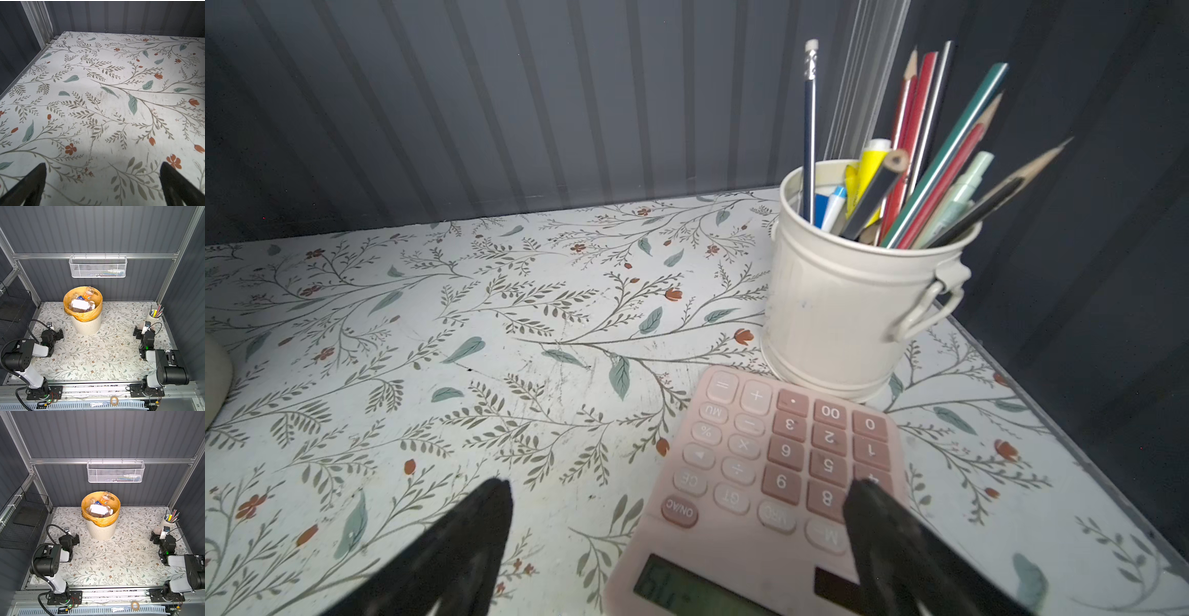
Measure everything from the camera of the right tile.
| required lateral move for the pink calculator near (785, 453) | right |
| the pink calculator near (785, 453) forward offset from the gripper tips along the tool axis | 7cm |
